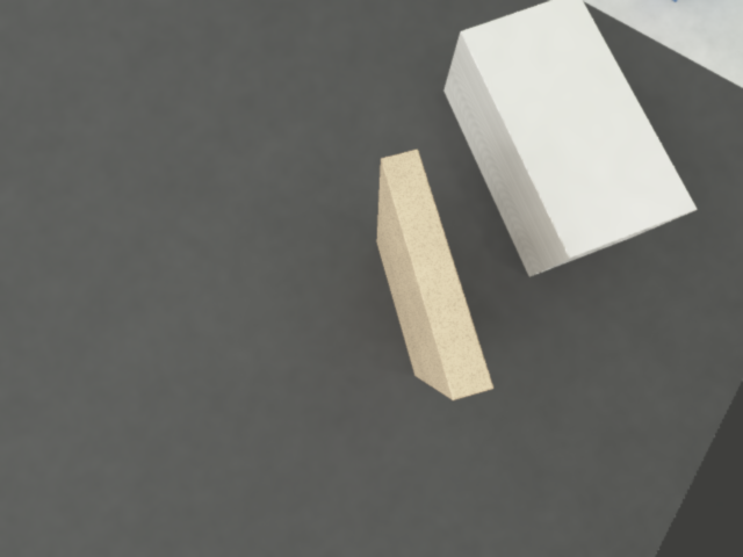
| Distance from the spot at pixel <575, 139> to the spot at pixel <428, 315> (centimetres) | 24.3 cm |
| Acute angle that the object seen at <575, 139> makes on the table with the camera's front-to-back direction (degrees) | 21 degrees |
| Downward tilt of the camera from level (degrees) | 80 degrees |
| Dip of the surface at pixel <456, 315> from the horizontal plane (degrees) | 0 degrees |
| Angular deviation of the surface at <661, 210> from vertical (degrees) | 90 degrees |
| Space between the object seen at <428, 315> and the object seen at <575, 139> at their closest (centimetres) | 11.3 cm |
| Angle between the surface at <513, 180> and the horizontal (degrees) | 90 degrees |
